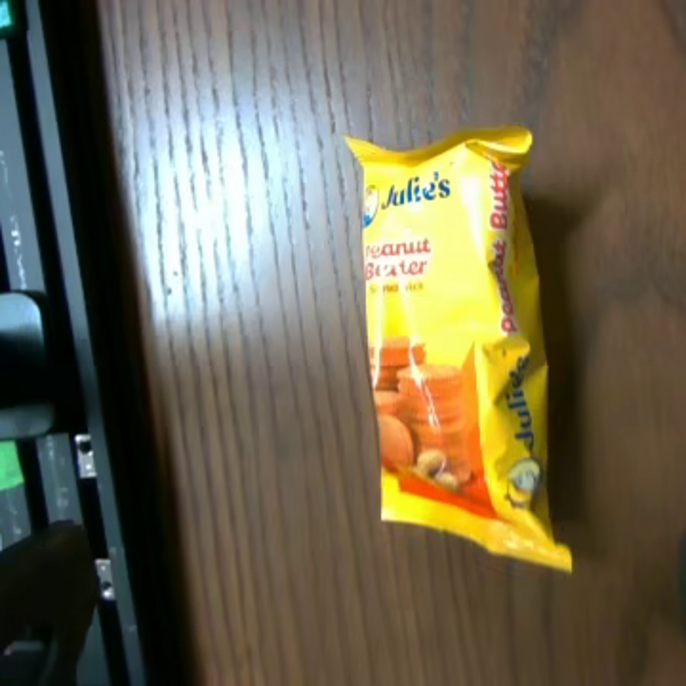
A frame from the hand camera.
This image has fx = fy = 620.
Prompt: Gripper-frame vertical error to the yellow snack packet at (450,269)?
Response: up by 0.9 in

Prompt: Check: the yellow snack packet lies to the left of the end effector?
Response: no

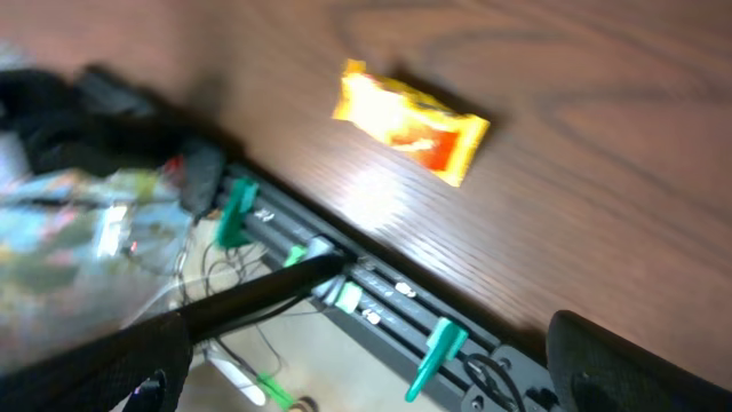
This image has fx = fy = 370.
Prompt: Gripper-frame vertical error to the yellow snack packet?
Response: up by 0.7 in

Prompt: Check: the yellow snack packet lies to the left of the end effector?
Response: no

